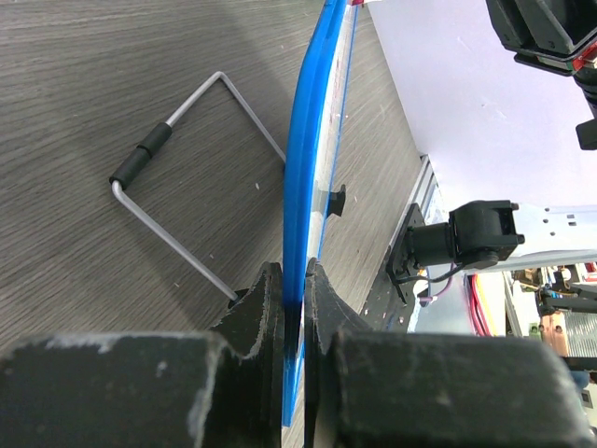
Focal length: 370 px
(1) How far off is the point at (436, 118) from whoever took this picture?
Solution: Around 73.8 centimetres.
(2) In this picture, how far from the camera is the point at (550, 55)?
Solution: Approximately 21.2 centimetres.
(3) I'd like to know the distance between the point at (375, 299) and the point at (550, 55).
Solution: That's roughly 31.6 centimetres.
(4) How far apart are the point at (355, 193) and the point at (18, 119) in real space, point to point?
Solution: approx 36.6 centimetres
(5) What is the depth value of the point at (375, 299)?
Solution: It's roughly 45.8 centimetres from the lens.
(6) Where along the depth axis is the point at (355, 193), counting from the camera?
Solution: The point at (355, 193) sits about 47.2 centimetres away.
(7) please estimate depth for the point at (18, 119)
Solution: The camera is 16.7 centimetres from the point at (18, 119).
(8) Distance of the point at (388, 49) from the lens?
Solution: Depth: 70.8 centimetres.
